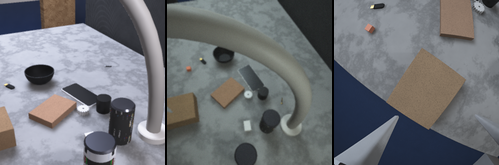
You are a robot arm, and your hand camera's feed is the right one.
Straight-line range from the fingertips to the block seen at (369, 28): 28.7 cm.
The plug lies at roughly 24.6 cm from the camera.
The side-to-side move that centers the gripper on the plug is 16.2 cm to the left.
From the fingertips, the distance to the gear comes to 33.6 cm.
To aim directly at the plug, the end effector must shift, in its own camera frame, up.
